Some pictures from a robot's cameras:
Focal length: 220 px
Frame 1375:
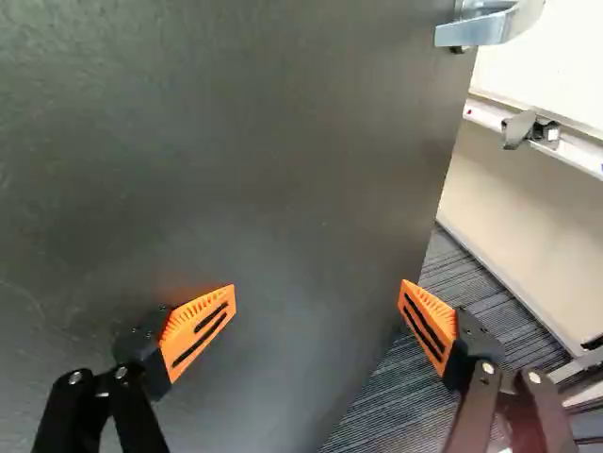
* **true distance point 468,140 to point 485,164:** 14 cm
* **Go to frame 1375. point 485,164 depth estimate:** 95 cm
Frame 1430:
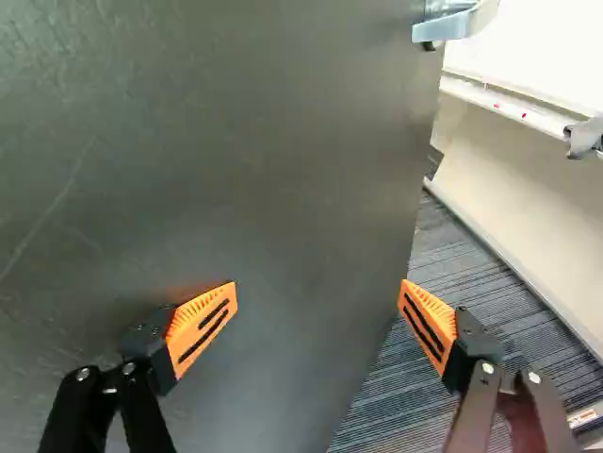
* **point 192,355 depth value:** 13 cm
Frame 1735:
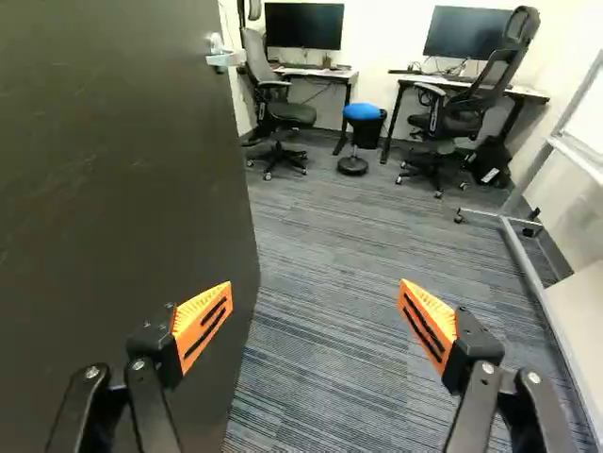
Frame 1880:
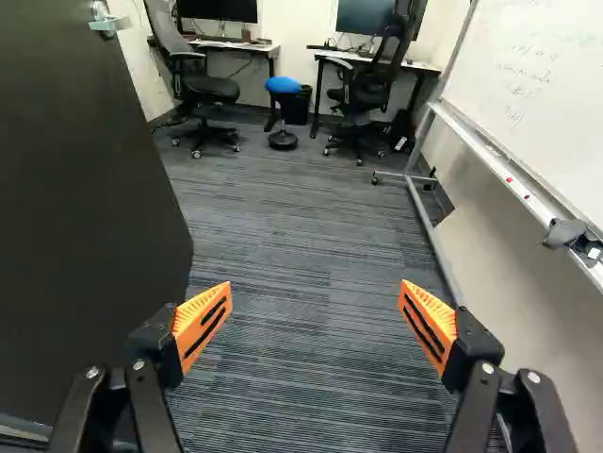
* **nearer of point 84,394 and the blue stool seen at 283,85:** point 84,394
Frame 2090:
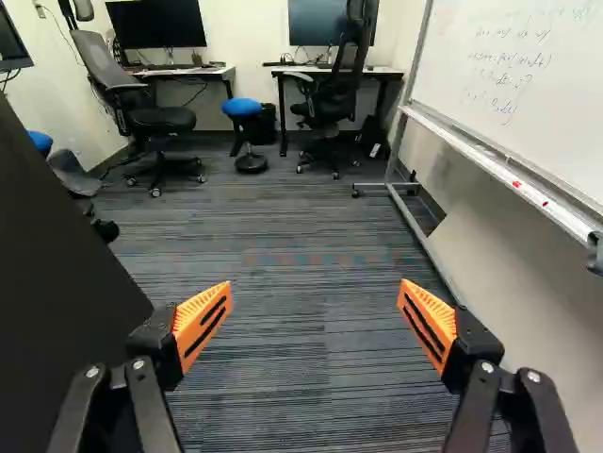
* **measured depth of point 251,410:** 78 cm
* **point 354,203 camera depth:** 179 cm
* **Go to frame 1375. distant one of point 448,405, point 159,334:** point 448,405
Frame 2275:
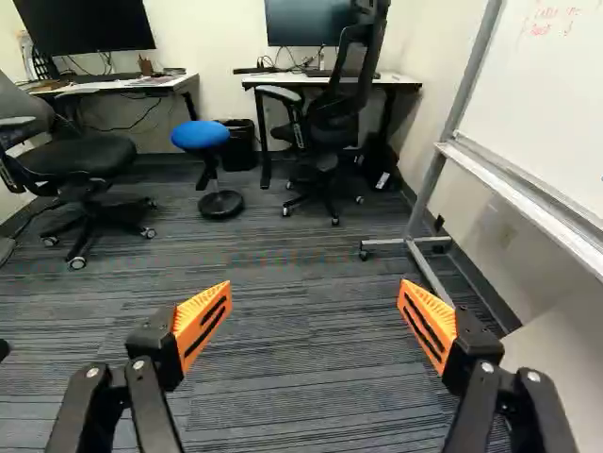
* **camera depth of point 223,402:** 80 cm
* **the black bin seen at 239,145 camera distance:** 203 cm
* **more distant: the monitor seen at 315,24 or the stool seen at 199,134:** the monitor
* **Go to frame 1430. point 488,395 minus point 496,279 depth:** -92 cm
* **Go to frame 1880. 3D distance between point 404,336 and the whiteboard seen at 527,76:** 116 cm
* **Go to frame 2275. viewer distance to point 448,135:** 90 cm
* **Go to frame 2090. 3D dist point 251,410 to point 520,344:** 102 cm
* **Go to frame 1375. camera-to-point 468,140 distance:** 99 cm
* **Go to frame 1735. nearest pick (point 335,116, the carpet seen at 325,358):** the carpet seen at 325,358
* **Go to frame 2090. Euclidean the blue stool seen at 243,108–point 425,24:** 130 cm
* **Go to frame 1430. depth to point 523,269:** 98 cm
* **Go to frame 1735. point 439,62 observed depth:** 218 cm
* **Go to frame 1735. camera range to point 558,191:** 148 cm
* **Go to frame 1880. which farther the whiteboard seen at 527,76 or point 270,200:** point 270,200
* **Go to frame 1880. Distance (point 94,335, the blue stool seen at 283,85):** 211 cm
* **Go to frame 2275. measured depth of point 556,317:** 68 cm
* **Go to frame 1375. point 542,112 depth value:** 56 cm
